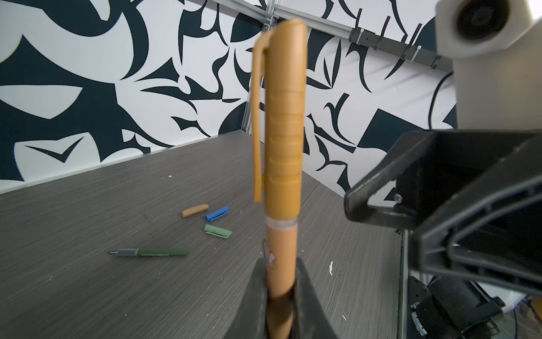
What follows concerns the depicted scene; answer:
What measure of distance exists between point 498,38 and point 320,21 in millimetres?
628

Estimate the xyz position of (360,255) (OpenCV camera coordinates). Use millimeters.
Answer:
(214, 226, 490)

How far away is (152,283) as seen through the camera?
310mm

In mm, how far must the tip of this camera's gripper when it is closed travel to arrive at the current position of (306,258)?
380

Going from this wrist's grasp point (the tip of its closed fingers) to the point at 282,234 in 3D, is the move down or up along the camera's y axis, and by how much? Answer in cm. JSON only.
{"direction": "up", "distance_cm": 2.7}

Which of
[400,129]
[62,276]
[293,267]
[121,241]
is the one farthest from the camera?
[400,129]

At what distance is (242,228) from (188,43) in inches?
19.49

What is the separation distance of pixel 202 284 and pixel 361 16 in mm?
747

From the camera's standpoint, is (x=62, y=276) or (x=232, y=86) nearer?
(x=62, y=276)

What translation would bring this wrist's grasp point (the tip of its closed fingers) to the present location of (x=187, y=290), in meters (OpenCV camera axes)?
(-0.152, 0.151, 0.223)

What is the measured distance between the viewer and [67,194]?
1.257 feet

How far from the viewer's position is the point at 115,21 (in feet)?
1.284

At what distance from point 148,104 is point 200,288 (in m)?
0.460

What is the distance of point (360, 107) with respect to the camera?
2.054 ft

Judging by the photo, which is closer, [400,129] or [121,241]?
[121,241]

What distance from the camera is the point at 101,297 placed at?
0.915ft

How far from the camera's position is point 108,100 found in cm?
44.6

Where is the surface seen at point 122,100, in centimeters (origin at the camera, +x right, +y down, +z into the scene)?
(-38.6, -14.3, 46.7)

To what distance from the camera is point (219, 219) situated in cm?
44.7

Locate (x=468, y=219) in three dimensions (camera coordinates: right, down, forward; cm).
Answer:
(7.3, 2.1, 7.2)

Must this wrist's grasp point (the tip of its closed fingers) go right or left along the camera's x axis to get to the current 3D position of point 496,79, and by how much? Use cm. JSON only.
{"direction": "right", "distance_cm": 11.8}

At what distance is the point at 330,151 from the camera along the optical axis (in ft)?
2.371

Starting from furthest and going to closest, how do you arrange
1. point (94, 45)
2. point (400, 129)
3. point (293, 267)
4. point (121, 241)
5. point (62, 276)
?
point (400, 129), point (94, 45), point (121, 241), point (62, 276), point (293, 267)

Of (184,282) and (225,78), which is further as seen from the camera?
(225,78)

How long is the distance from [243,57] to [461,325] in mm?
859

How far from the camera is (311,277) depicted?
402 mm

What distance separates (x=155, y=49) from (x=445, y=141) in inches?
23.60
